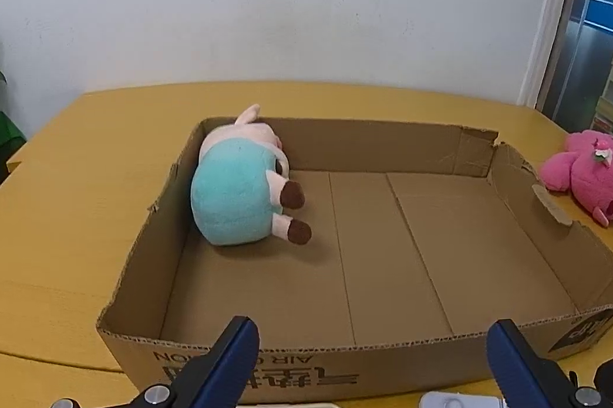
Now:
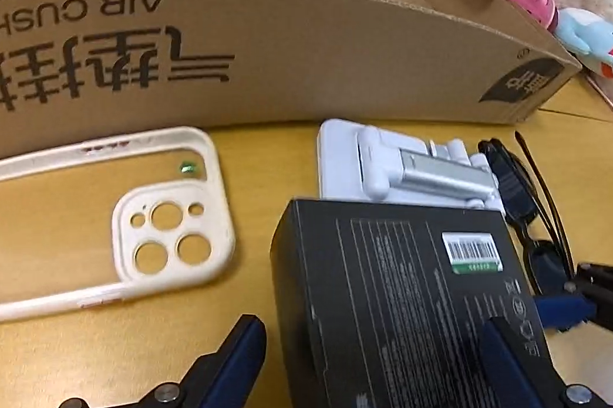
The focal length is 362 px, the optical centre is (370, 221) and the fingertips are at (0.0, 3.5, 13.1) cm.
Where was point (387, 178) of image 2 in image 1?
out of view
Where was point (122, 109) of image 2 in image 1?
[285, 392]
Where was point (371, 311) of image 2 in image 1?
out of view
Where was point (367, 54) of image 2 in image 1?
[449, 360]
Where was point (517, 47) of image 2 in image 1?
[568, 321]
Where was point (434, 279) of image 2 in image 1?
out of view
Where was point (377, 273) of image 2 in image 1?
out of view
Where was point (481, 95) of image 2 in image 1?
[549, 348]
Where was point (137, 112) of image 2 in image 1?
[295, 394]
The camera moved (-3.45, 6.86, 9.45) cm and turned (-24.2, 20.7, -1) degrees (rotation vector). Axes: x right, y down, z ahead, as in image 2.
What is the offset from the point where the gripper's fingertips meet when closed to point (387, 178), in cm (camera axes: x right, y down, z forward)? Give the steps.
Match in image 1: out of view, so can't triangulate
Depth by eye ≈ 17.1 cm
Right of the camera = (x − centre x) × depth ÷ focal length = (387 − 370) × 17.1 ÷ 362 = 0.8 cm
Down from the camera = (y − centre y) × depth ÷ focal length = (178 − 221) × 17.1 ÷ 362 = -2.0 cm
From the fingertips = (right, down, depth) − fingertips = (0.8, -2.0, 17.1) − (0.0, 3.5, 13.1) = (0.8, -5.5, 4.0) cm
Between the fingers? no
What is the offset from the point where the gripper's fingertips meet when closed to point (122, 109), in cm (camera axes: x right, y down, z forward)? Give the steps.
Match in image 1: (285, 392)
Lens distortion: too large to triangulate
Depth by eye ≈ 12.1 cm
Right of the camera ≈ -10.5 cm
Down from the camera ≈ -4.8 cm
From the fingertips = (right, down, depth) − fingertips = (-10.5, -4.8, 12.1) − (0.0, 3.5, 13.1) = (-10.5, -8.3, -1.0) cm
Between the fingers? no
